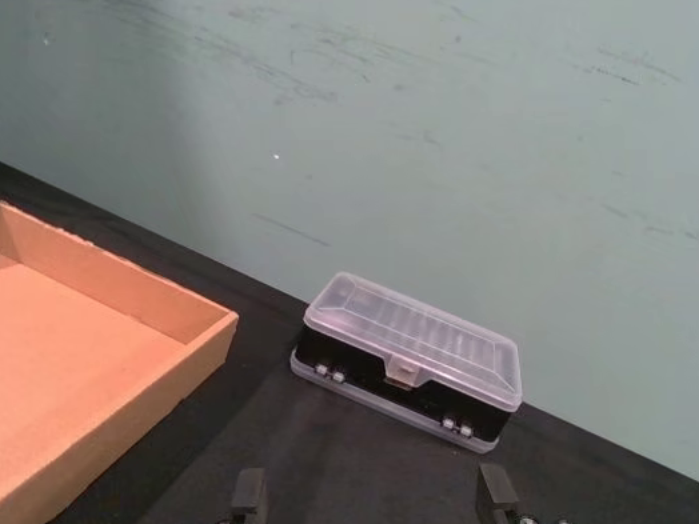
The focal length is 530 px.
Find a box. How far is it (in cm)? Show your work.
Pixel: (403, 358)
Edge pixels: (304, 316), (517, 406)
Size in the image = sqrt((517 - 304)**2 + (406 - 316)**2) = 231 px
Physical size ~ 15.1 cm
Distance from the camera = focal length * physical size / size in the image = 530 * 15.1 / 231 = 34.6 cm
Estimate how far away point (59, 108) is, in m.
0.800
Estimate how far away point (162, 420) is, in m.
0.293
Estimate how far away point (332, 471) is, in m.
0.302
